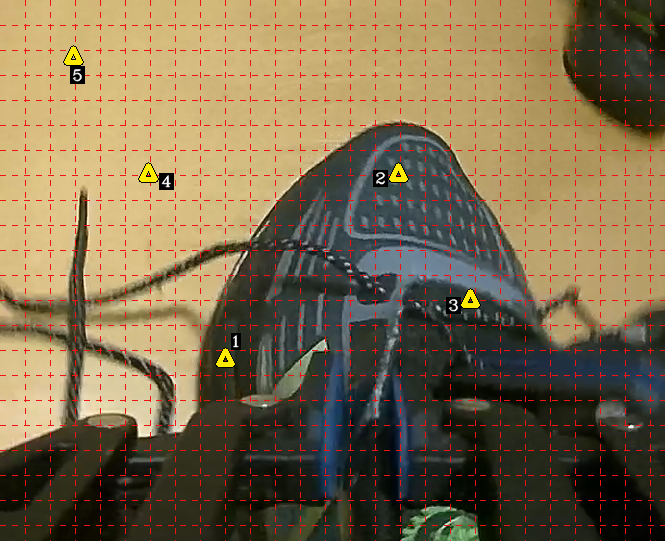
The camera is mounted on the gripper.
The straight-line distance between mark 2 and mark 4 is 0.103 meters.
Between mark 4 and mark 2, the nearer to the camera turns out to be mark 2.
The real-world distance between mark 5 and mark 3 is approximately 0.207 meters.
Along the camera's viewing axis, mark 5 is 0.291 meters out.
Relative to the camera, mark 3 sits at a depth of 0.204 meters.
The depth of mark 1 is 0.218 meters.
